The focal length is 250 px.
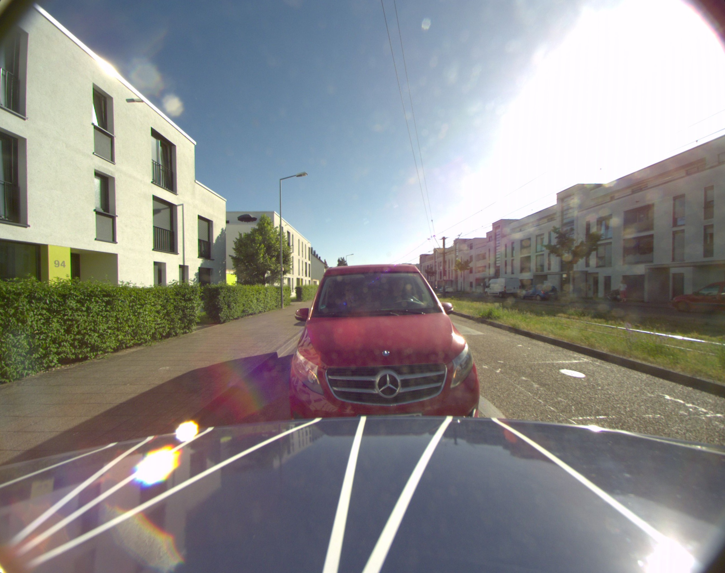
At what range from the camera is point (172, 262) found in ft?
39.2

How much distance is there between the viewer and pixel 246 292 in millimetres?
11490

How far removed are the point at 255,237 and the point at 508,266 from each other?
136 ft

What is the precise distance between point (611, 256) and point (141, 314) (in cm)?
3652

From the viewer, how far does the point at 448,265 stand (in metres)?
70.3

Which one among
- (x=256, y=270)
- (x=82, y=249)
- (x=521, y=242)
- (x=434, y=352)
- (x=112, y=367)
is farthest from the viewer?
(x=521, y=242)

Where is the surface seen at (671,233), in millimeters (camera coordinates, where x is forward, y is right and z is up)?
(20770, 25130, 4533)

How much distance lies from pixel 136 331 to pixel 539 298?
29.9 m

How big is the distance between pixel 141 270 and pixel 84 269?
154 cm

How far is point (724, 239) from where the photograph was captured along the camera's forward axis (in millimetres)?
17795

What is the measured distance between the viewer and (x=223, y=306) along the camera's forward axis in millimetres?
9679

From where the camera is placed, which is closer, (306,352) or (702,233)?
(306,352)

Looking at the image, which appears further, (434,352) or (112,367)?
(112,367)

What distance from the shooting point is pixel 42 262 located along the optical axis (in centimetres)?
714

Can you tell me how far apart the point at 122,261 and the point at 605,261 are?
125 ft

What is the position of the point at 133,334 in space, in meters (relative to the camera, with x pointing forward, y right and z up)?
(5.86, -5.30, -1.03)

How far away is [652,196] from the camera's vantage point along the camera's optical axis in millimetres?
22147

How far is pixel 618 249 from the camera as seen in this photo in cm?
2505

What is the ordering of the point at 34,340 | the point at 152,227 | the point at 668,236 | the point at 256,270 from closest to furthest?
the point at 34,340, the point at 152,227, the point at 256,270, the point at 668,236

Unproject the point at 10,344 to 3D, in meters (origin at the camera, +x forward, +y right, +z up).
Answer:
(3.84, -5.33, -0.83)

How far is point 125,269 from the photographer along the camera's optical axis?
31.4 ft

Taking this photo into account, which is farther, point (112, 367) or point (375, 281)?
point (112, 367)

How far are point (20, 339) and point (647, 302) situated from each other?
31.5 m
